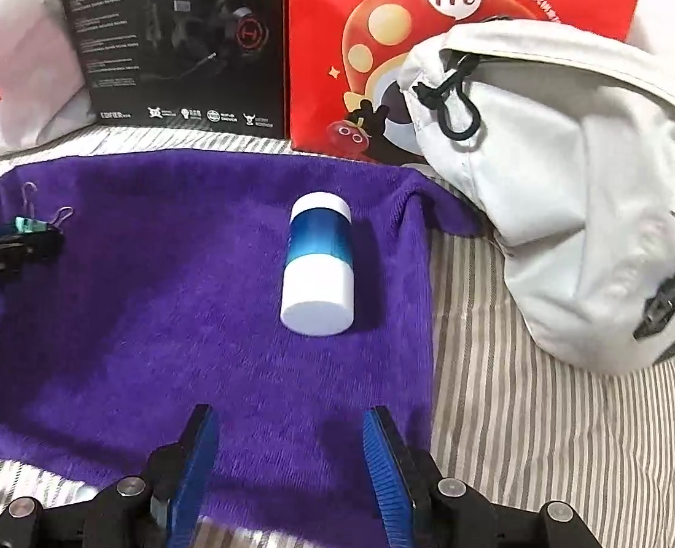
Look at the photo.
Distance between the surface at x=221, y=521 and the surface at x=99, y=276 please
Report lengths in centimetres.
16.7
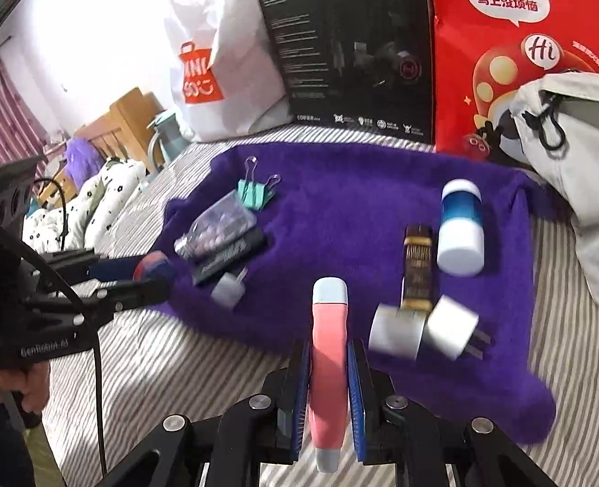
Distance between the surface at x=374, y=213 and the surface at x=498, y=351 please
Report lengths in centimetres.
16.0
